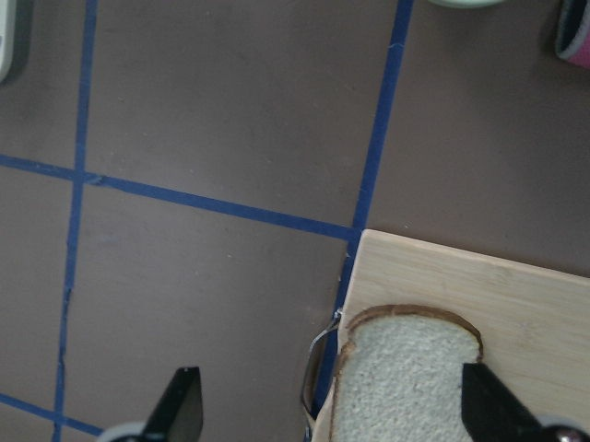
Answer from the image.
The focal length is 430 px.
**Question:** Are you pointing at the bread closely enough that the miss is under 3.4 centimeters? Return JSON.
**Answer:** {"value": false}

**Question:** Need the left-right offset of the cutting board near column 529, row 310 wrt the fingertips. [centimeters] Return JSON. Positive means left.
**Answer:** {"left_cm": -14.5}

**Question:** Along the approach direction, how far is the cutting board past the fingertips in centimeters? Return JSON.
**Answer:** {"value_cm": 13.0}

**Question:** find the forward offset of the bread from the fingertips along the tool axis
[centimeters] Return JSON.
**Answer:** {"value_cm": 14.1}

